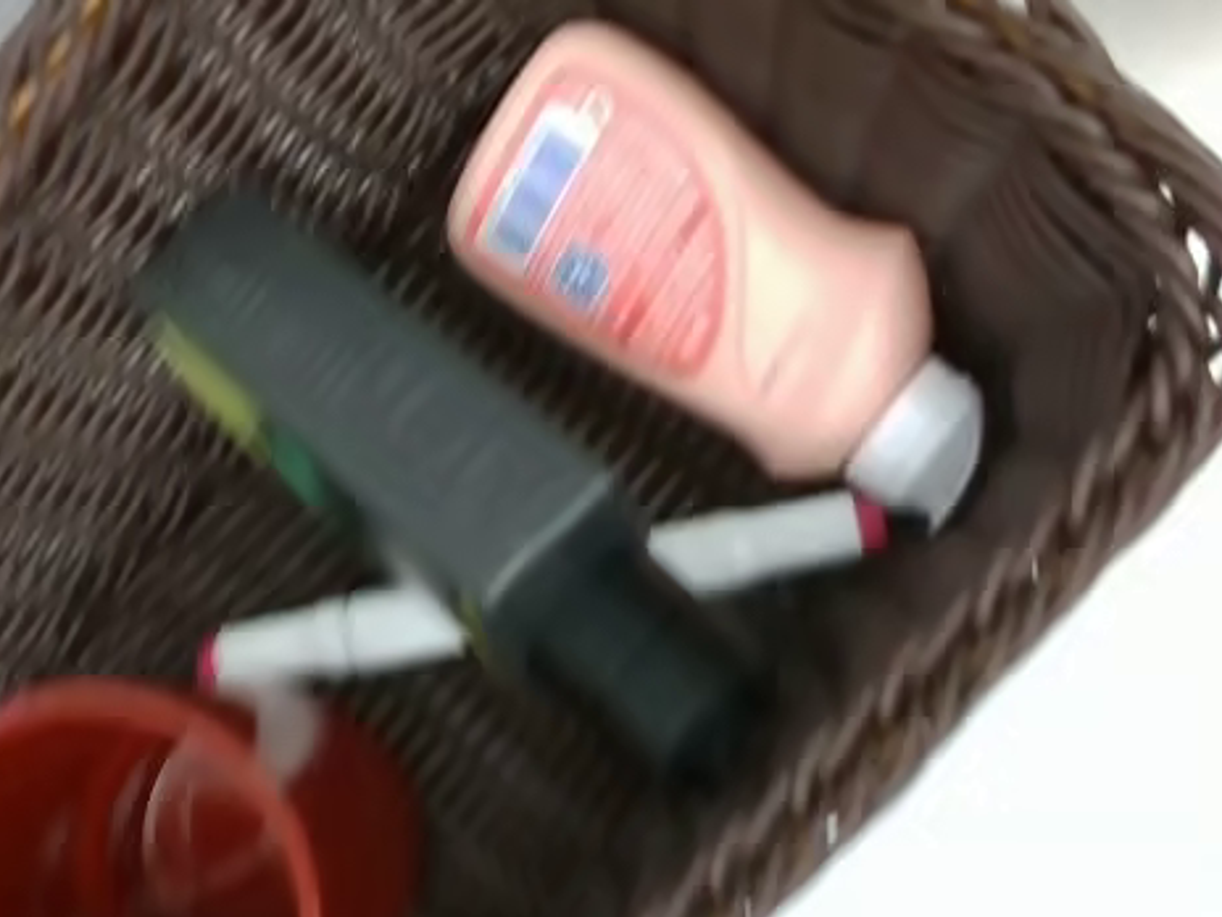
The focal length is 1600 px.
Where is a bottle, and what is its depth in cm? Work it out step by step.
Position in the image: (620, 209)
Edge pixels: (493, 119), (980, 437)
Span in the image = sqrt((980 - 493)^2 + (437 - 119)^2) = 582 px
Physical span ≈ 10.6 cm
Distance = focal length * physical span / span in the image = 1600 * 10.6 / 582 = 29.1 cm
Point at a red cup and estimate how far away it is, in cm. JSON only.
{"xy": [183, 862], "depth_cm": 36.9}
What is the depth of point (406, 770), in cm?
36.4
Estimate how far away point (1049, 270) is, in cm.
25.8
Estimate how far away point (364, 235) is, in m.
0.349
